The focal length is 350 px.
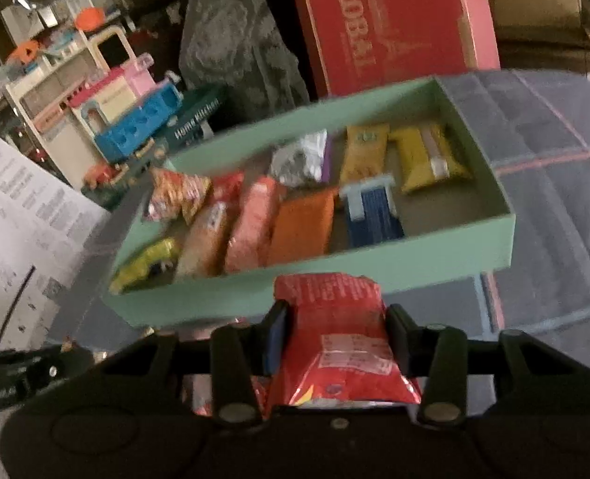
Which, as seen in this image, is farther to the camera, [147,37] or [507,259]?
[147,37]

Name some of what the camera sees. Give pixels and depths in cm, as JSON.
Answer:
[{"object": "shallow mint-green box", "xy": [488, 254], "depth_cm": 22.1}, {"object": "blue toy", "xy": [137, 123], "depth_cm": 87.6}, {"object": "red snack packet", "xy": [341, 347], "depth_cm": 11.9}, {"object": "red carton marked GLOBAL", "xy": [390, 6], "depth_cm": 46.9}]

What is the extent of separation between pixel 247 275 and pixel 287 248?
0.057 metres

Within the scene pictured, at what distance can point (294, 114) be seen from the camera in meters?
0.409

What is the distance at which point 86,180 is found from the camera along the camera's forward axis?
878 millimetres

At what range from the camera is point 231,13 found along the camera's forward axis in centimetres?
92.0

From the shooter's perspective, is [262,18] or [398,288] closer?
[398,288]

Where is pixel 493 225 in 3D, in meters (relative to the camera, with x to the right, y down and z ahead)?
(0.128, -0.008, 0.200)

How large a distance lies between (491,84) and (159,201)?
46.7cm

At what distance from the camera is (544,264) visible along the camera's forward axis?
0.215 m

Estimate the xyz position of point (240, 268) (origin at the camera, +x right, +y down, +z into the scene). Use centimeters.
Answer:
(-5.0, 2.6, 31.4)

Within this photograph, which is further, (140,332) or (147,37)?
(147,37)

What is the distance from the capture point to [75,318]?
0.417 meters

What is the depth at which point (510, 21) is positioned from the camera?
0.464 meters

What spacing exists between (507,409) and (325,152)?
1.157 feet

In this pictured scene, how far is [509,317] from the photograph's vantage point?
0.675 feet

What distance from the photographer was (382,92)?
0.374 metres

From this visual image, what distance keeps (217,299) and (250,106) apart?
930mm
